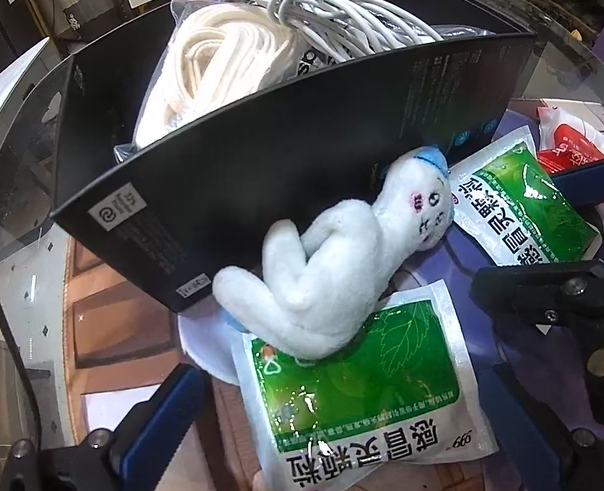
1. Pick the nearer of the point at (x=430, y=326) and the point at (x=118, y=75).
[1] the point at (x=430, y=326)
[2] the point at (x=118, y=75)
[1]
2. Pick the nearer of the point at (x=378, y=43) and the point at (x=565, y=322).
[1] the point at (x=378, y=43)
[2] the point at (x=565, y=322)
[2]
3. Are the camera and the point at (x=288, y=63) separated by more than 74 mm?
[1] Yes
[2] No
[1]
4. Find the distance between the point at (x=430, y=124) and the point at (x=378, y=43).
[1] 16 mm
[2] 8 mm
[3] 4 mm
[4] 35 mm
[4]
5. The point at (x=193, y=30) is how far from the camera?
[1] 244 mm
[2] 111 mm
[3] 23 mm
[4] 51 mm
[2]
